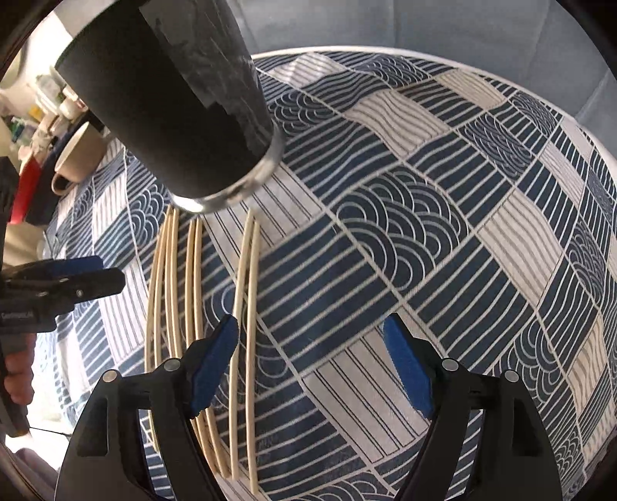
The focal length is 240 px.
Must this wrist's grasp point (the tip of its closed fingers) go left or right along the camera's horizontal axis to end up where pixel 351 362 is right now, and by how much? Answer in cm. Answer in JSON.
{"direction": "right", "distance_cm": 2.3}

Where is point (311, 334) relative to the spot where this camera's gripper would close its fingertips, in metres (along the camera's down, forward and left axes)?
(0.007, -0.001, -0.001)

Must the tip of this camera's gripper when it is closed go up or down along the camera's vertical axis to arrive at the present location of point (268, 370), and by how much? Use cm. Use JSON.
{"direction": "down", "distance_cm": 3.0}

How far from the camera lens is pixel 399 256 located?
5.28 inches

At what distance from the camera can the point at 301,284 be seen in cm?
13.9

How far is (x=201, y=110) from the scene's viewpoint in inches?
3.89

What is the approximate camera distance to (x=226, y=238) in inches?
6.23

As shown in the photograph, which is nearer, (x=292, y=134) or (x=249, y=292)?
(x=249, y=292)

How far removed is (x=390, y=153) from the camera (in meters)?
0.160

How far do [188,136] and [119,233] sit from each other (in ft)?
0.502

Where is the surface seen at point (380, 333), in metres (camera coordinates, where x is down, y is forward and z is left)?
(0.042, 0.122, -0.040)

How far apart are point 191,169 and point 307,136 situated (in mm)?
97

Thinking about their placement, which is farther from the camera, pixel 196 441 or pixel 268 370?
pixel 268 370

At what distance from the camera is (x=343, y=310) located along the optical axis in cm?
13.0

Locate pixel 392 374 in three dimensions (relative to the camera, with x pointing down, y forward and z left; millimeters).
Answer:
(65, 113, -46)

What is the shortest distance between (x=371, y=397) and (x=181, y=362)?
9.9cm

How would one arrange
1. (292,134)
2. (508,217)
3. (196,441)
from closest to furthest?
(196,441)
(508,217)
(292,134)

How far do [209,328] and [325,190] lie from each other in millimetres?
120

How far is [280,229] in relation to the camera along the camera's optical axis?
0.153 meters

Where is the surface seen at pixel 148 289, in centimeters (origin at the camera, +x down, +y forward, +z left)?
(2.6, 15.7, 12.7)

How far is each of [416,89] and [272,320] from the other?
0.255 meters

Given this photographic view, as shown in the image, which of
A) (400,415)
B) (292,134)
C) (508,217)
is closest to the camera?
(400,415)

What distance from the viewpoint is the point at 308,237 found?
5.82 inches

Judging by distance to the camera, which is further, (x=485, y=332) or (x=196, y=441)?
(x=485, y=332)

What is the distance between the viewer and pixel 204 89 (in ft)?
0.297

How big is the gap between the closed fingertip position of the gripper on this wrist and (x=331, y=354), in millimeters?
22
